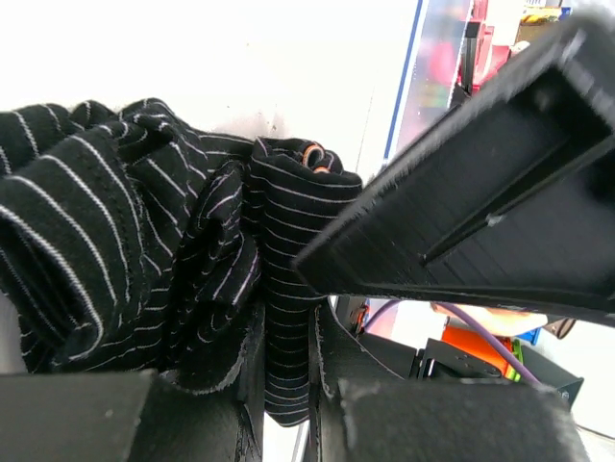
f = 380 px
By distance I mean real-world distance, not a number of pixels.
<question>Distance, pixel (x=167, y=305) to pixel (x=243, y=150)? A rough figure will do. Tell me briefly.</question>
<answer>approx 53 millimeters</answer>
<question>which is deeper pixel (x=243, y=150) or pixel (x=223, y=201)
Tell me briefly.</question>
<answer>Looks like pixel (x=243, y=150).</answer>
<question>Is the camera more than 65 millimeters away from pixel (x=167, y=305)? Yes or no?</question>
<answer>yes</answer>
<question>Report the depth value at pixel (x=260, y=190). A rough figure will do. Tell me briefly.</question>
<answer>Looks like 113 millimeters.</answer>
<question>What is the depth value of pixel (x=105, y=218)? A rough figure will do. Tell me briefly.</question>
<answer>66 millimeters or so.</answer>
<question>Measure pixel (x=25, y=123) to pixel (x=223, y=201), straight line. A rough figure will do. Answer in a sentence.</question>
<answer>The distance is about 45 millimeters.</answer>
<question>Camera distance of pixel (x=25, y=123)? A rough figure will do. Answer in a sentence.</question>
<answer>I'd estimate 64 millimeters.</answer>
